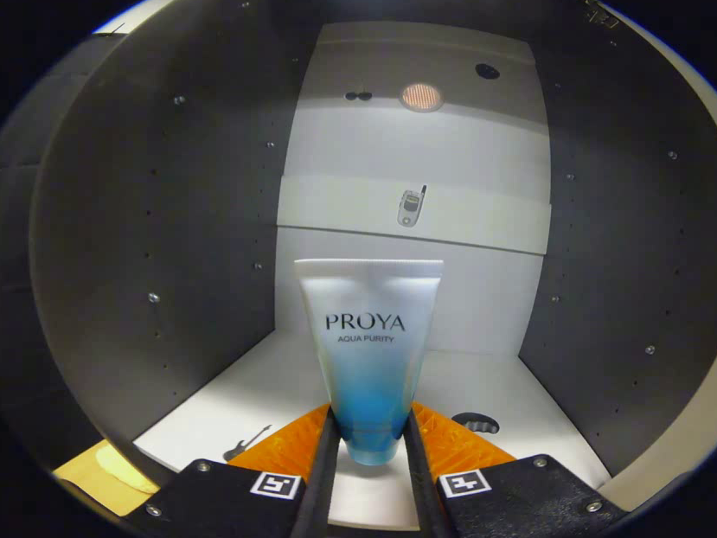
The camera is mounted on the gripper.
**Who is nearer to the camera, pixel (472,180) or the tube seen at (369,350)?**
the tube seen at (369,350)

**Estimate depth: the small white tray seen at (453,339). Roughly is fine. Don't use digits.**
no small white tray in view

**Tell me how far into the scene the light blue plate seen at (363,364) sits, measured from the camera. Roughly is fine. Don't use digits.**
not in frame

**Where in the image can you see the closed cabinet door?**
not visible

